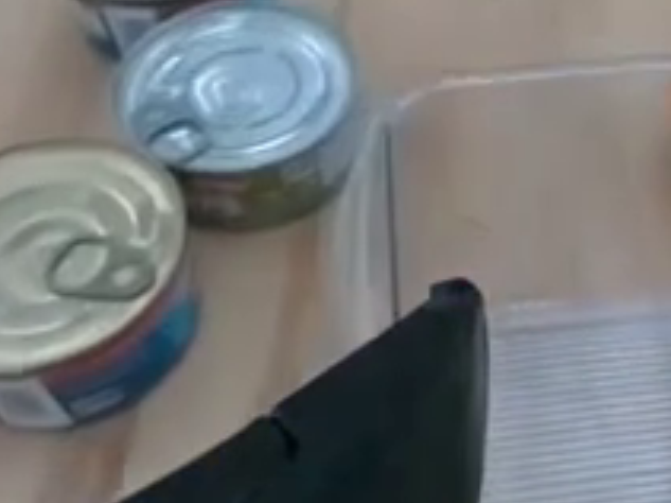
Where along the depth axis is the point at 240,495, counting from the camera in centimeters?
6.8 cm
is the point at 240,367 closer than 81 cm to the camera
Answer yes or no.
yes
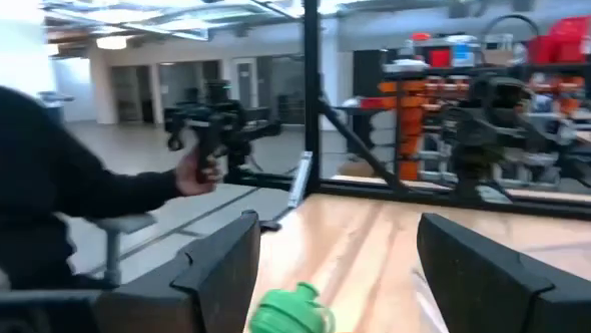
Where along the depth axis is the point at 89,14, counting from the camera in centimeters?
497.1 cm
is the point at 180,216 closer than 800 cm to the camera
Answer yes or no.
yes
